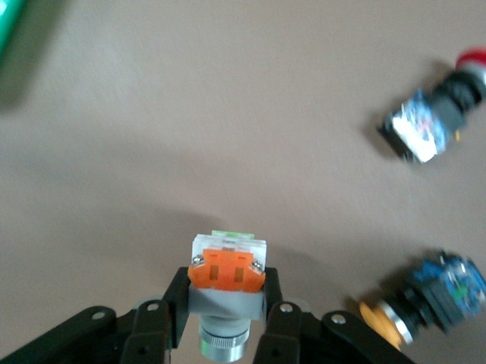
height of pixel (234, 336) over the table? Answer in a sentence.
Its height is 3.2 inches.

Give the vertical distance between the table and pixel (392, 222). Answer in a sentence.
It's 0.0 inches up.

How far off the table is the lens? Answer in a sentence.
It's 8.6 inches up.

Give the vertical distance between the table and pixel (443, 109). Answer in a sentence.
It's 1.1 inches up.

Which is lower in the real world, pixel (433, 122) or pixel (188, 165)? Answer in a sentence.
Pixel (188, 165) is lower.

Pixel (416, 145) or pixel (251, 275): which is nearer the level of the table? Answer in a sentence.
Pixel (416, 145) is lower.

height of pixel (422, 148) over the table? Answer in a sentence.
It's 1.0 inches up.

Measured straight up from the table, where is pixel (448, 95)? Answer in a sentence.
It's 1.0 inches up.

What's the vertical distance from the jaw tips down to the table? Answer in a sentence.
I'd estimate 2.3 inches.

